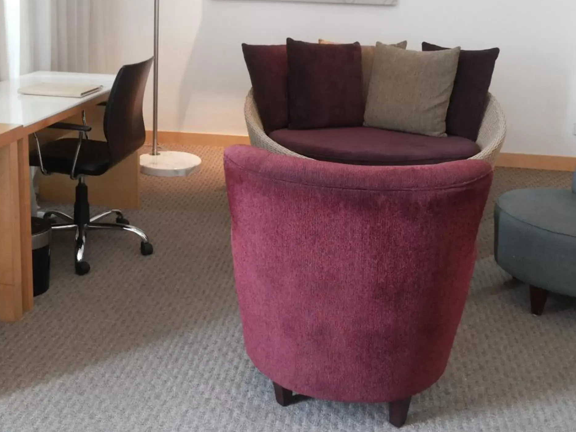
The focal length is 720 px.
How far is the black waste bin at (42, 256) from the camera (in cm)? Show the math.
Edges: (39, 217), (40, 295)
True span ≈ 30.1 cm
Span in pixels = √((40 - 39)² + (295 - 217)²) = 78 px
Depth = focal length × true span / span in pixels = 720 × 30.1 / 78 = 277.8 cm
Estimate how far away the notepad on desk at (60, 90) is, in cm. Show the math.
Edges: (21, 87), (98, 91)
True span ≈ 34.0 cm
Span in pixels = √((98 - 21)² + (91 - 87)²) = 77 px
Depth = focal length × true span / span in pixels = 720 × 34.0 / 77 = 317.9 cm
